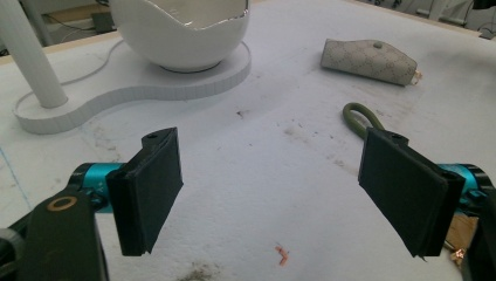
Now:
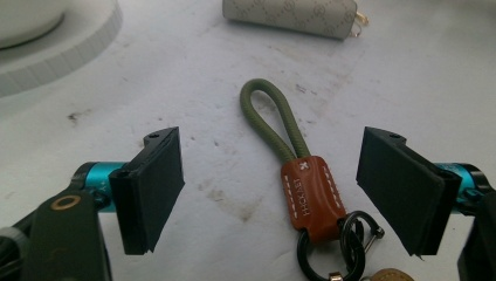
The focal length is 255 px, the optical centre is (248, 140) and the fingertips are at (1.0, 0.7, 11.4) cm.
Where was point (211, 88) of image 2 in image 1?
[320, 106]
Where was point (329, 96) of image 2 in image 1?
[400, 119]
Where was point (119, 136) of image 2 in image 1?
[270, 127]
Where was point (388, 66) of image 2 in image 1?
[441, 105]
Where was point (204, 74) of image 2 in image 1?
[313, 98]
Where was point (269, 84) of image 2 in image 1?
[362, 106]
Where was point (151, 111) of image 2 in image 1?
[286, 115]
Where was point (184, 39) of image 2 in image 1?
[294, 76]
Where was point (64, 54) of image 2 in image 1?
[226, 80]
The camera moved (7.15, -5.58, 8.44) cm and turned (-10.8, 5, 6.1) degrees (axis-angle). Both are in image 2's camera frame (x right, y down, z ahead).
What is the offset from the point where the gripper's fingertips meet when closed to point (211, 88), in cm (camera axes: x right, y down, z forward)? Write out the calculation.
Same point in image 1: (320, 106)
Lens distortion: small
Without the rotation = (320, 106) rotated by (10.8, -5, -6.1) degrees = (293, 50)
Disparity in x = 293 - 211 = 82 px
Pixels from centre = 293 - 248 = 45 px
Depth = (focal length · move right - pixels from centre · move ahead) / disparity = (255 · 7.15 - 45 · 8.44) / 82 = (1823.25 - 379.8) / 82 = 1443.45 / 82 = 17.6 cm
Right of the camera = (x - centre x) · depth / focal length = (211 - 248) · 17.6 / 255 = -2.6 cm
Down from the camera = (y - centre y) · depth / focal length = (88 - 140) · 17.6 / 255 = -3.6 cm
From the fingertips = (right, down, depth) - fingertips = (-2.6, -3.6, 17.6) - (1.0, 0.7, 11.4) = (-3.6, -4.3, 6.2) cm
Is that point where the fingertips would close? no
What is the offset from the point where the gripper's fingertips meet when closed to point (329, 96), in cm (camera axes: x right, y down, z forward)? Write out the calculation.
Same point in image 1: (400, 119)
Lens distortion: small
Without the rotation = (400, 119) rotated by (10.8, -5, -6.1) degrees = (371, 56)
Disparity in x = 371 - 329 = 42 px
Pixels from centre = 371 - 248 = 123 px
Depth = (focal length · move right - pixels from centre · move ahead) / disparity = (255 · 7.15 - 123 · 8.44) / 42 = (1823.25 - 1038.12) / 42 = 785.13 / 42 = 18.7 cm
Right of the camera = (x - centre x) · depth / focal length = (329 - 248) · 18.7 / 255 = 5.9 cm
Down from the camera = (y - centre y) · depth / focal length = (96 - 140) · 18.7 / 255 = -3.2 cm
From the fingertips = (right, down, depth) - fingertips = (5.9, -3.2, 18.7) - (1.0, 0.7, 11.4) = (4.9, -3.9, 7.3) cm
Is that point where the fingertips would close? no
